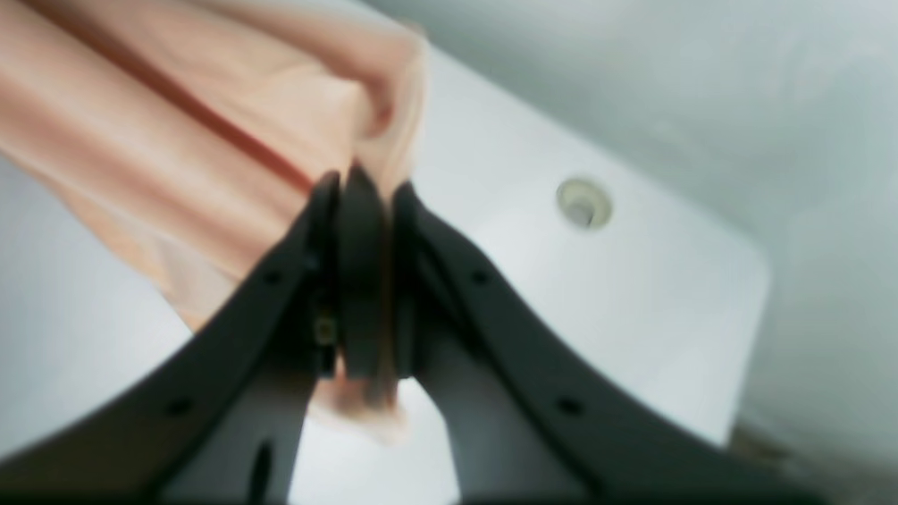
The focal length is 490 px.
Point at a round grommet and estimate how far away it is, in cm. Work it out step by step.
Pixel: (583, 203)
Edge pixels: (564, 182), (605, 224)
Apparent size = √((605 − 564)² + (224 − 182)²) = 59 px
Actual size ≈ 6.6 cm
Distance = focal length × actual size ÷ apparent size = 490 × 6.6 ÷ 59 = 54.8 cm
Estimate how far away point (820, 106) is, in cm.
41.1
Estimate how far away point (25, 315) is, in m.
0.414
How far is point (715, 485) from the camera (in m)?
0.047
